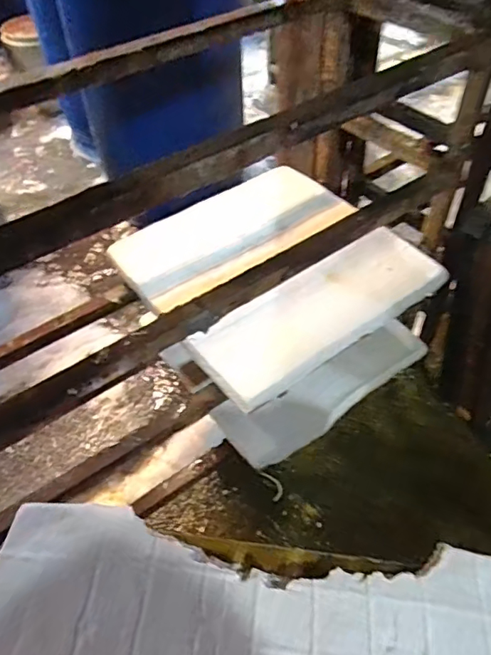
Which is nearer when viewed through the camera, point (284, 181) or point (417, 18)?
point (417, 18)

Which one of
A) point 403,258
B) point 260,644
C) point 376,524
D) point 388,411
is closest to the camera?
point 260,644

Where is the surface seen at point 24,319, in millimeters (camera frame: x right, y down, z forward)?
(-763, -28, 1753)

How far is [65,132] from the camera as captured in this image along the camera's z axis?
2446 millimetres

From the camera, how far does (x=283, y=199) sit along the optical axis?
1.221 meters

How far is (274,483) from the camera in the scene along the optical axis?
4.325ft

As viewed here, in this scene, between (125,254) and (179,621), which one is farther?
(125,254)

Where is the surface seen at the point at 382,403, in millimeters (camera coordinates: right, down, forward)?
(407, 225, 1509)

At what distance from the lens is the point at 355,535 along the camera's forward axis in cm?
122.8

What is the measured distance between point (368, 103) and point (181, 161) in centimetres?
28.8

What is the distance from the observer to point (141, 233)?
3.727 ft

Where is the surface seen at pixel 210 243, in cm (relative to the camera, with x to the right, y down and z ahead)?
(-7.9, -18.7, 113.4)

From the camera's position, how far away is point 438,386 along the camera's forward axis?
1.444 meters

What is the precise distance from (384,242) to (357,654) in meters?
0.790

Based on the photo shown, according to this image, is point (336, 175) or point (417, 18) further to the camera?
point (336, 175)

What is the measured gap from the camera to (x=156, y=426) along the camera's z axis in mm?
905

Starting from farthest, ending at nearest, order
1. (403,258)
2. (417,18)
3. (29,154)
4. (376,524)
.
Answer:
(29,154) > (376,524) > (403,258) > (417,18)

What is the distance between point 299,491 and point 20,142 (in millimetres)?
2139

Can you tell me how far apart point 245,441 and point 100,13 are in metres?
1.337

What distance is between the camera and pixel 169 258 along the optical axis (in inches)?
43.21

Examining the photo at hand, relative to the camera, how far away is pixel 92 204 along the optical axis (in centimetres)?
54.9

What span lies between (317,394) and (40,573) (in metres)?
0.713

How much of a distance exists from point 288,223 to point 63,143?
1659 millimetres
